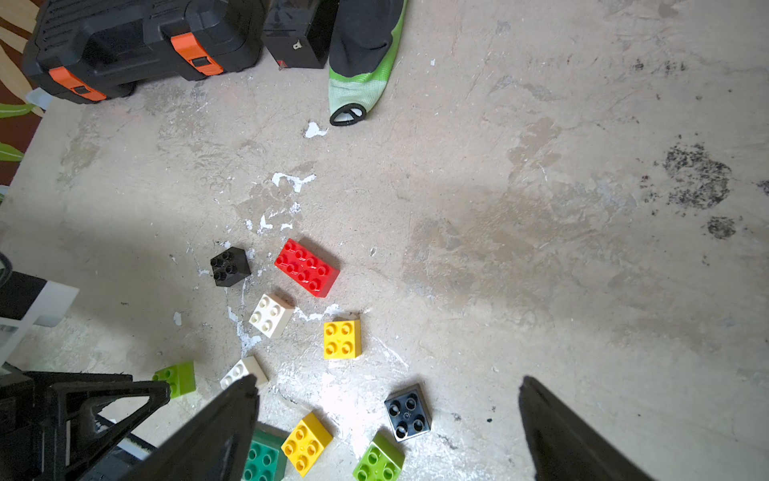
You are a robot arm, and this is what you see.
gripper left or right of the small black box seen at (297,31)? right
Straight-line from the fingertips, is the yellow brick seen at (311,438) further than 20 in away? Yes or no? no
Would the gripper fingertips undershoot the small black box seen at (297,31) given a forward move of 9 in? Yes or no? yes
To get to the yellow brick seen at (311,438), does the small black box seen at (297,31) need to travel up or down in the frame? down
